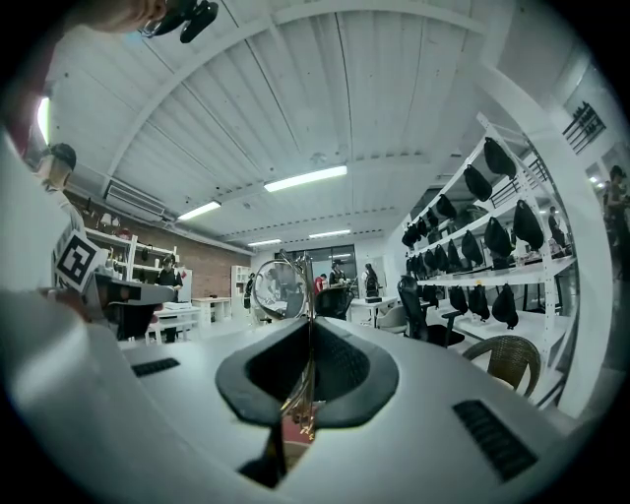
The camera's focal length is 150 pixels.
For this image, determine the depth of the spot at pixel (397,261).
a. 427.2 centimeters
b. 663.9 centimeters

a

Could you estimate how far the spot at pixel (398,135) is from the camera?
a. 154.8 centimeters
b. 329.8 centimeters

a

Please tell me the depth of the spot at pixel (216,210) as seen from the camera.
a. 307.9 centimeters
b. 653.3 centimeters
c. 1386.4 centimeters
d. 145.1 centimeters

a

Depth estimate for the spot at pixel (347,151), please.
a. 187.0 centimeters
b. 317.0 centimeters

a

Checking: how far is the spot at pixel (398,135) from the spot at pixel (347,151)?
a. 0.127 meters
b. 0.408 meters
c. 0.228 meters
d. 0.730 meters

d

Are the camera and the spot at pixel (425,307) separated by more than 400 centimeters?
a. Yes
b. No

b

